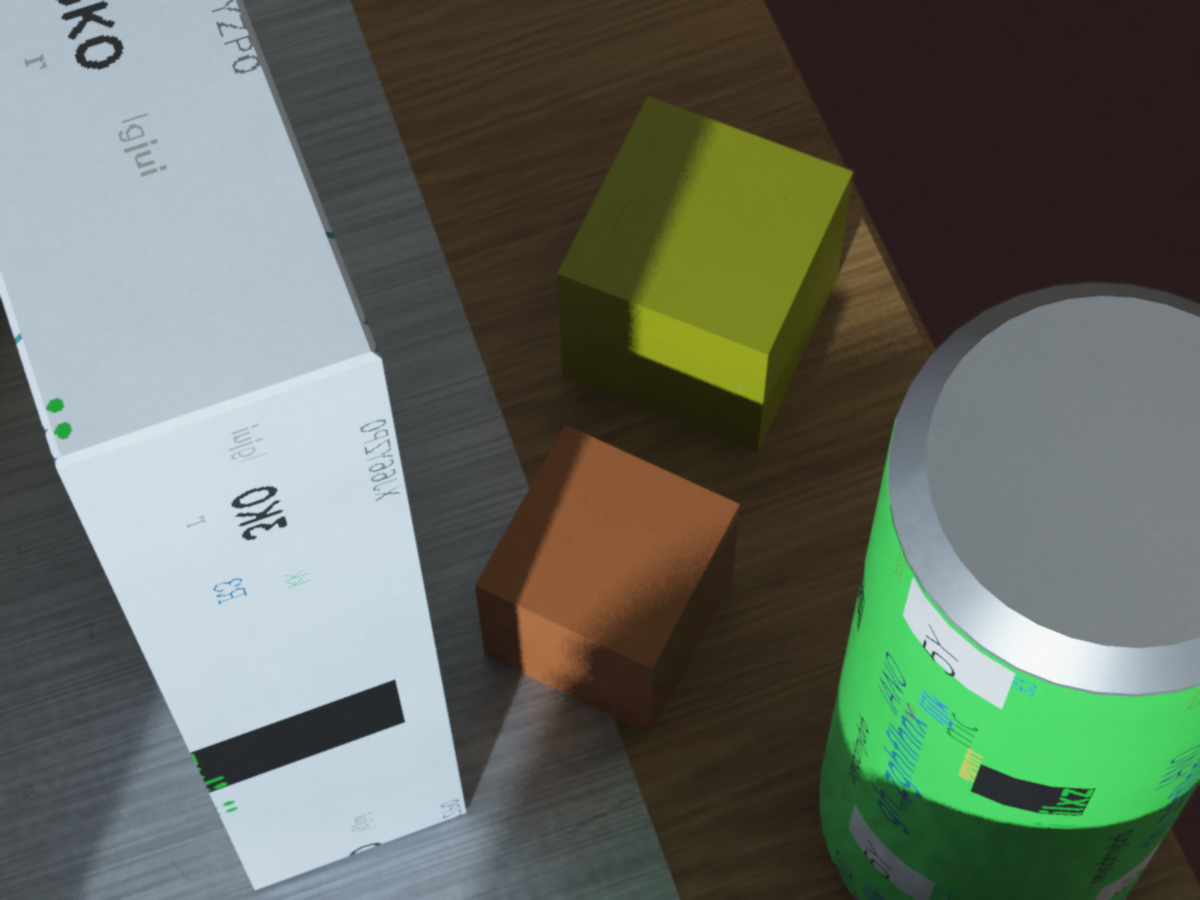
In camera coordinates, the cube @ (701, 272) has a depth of forty-three centimetres.
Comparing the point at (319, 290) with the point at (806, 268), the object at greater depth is the point at (806, 268).
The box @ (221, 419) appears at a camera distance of twenty-eight centimetres.
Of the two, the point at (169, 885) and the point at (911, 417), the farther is the point at (169, 885).
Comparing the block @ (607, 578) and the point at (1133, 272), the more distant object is the point at (1133, 272).
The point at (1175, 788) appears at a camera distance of thirty-five centimetres.
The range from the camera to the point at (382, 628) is thirty-five centimetres.
